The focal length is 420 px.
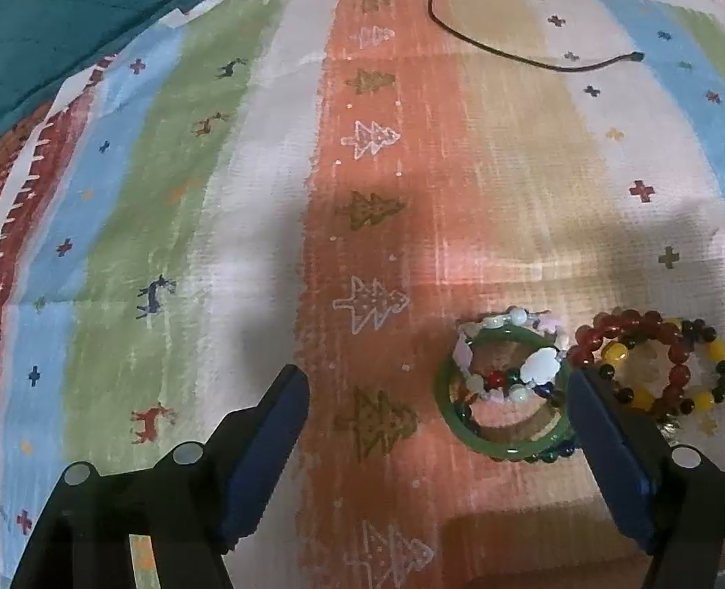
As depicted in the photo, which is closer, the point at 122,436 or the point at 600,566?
the point at 600,566

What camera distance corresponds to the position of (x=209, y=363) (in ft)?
0.778

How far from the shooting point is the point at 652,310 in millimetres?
211

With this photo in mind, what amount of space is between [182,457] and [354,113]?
287 millimetres

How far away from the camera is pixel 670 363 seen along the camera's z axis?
0.196m

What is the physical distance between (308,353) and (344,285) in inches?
1.77

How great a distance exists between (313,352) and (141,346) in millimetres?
120

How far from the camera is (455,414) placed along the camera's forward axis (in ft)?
0.677

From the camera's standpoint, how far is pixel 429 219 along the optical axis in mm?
258

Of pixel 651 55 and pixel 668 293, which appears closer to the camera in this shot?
pixel 668 293

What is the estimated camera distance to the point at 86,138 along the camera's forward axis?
363 millimetres

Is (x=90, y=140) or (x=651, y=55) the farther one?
(x=90, y=140)

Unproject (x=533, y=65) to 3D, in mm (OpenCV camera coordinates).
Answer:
(145, -204, 311)

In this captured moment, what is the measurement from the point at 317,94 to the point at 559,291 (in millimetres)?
244

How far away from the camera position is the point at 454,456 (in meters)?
0.198

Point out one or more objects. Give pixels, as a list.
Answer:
- black cable (499, 53)
- green bangle (501, 441)
- dark red bead bracelet (627, 333)

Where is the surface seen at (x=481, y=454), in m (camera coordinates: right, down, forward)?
(0.058, 0.082, 0.197)

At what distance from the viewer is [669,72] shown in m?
0.294
